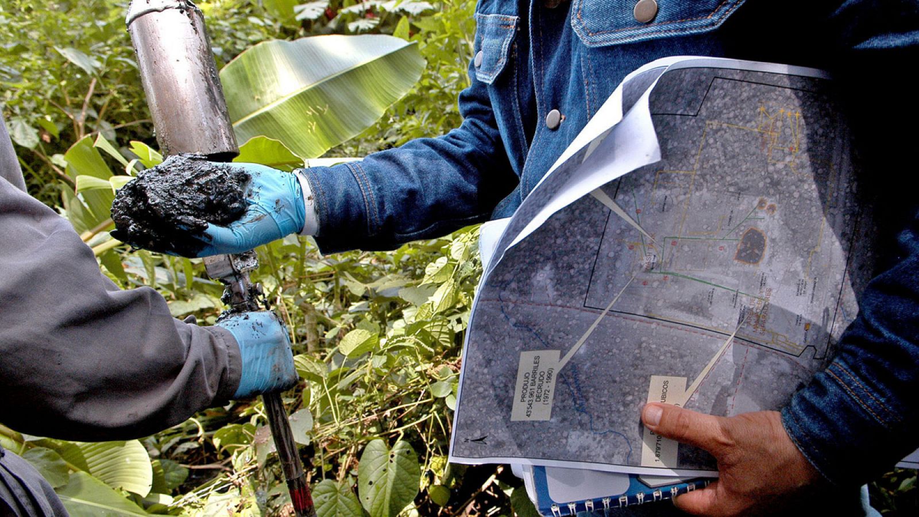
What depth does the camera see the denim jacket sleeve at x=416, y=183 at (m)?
Roughly 0.706 meters
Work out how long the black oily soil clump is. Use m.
Roughly 0.134 meters
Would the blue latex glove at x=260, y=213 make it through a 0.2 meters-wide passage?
Yes
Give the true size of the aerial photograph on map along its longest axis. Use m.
Roughly 0.396 meters
